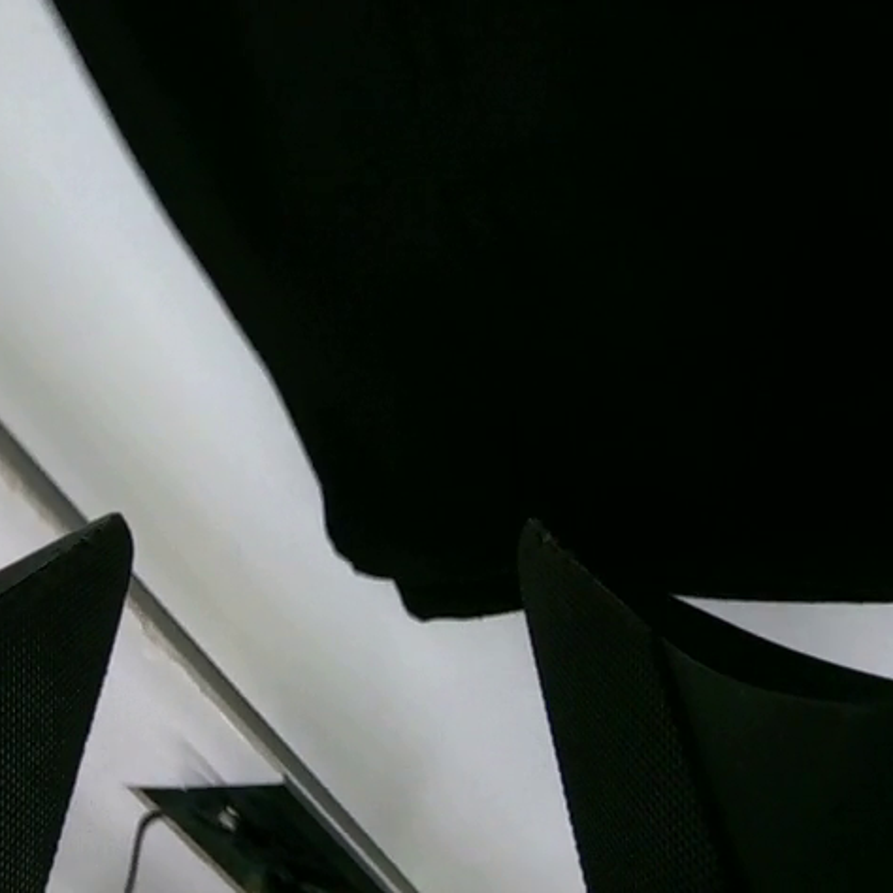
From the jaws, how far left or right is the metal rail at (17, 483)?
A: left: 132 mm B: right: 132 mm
A: left: 132 mm

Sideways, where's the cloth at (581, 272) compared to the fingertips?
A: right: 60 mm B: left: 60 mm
A: right: 60 mm

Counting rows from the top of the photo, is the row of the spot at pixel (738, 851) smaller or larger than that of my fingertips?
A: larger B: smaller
A: larger

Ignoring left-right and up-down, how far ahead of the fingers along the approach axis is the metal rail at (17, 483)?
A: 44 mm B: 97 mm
B: 97 mm

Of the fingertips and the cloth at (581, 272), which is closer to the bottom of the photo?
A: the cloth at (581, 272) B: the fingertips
B: the fingertips

